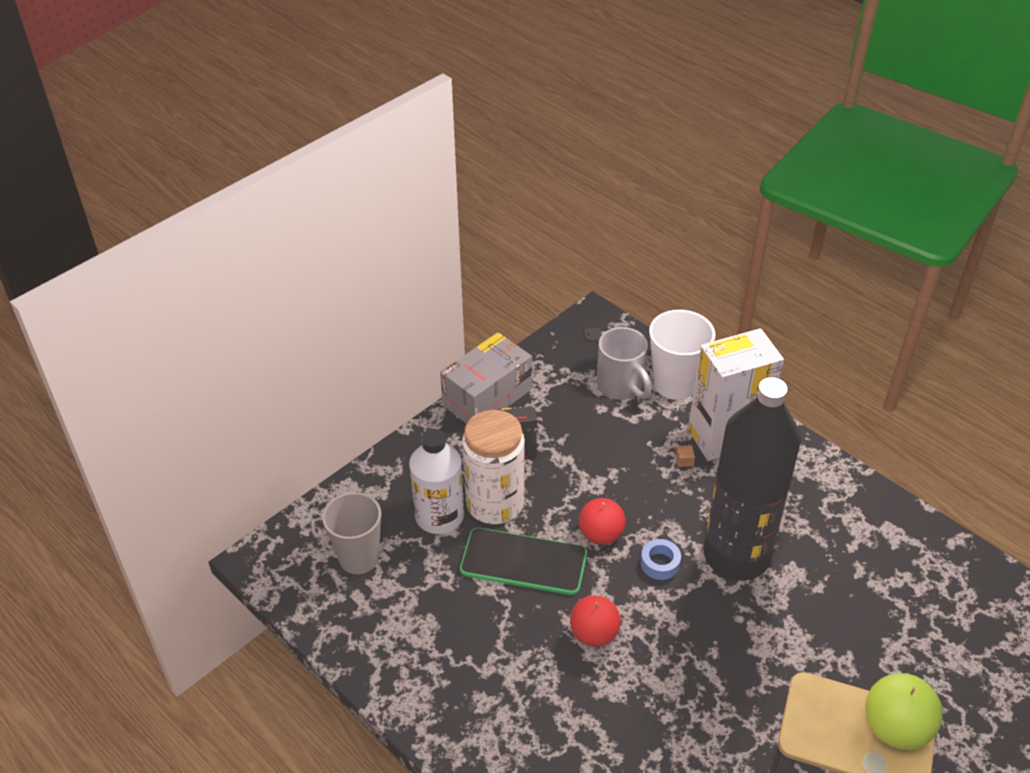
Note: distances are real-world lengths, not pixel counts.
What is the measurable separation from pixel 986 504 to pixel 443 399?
4.595ft

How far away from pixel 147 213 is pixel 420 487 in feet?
6.670

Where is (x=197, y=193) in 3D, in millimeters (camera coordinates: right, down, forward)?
(-875, -532, 3326)

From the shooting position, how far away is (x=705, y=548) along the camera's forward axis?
1557mm

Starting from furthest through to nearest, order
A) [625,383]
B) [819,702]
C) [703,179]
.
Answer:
[703,179] → [625,383] → [819,702]

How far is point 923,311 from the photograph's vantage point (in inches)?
99.44

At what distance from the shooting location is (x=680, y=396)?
175.2 centimetres

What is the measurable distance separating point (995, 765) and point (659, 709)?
0.381 meters

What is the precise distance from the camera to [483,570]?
154.2cm

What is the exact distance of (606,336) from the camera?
68.69 inches

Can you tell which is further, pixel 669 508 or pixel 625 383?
pixel 625 383

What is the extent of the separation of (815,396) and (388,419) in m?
1.060

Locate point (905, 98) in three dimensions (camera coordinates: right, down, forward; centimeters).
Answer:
(117.9, -86.9, 363.5)

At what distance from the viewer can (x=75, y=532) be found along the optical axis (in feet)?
8.288

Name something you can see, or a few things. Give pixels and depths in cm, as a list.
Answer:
- coin (874, 763): 108.7 cm

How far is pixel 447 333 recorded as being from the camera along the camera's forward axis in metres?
2.284

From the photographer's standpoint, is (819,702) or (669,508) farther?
(669,508)

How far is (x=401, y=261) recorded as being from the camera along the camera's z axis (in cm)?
206.8
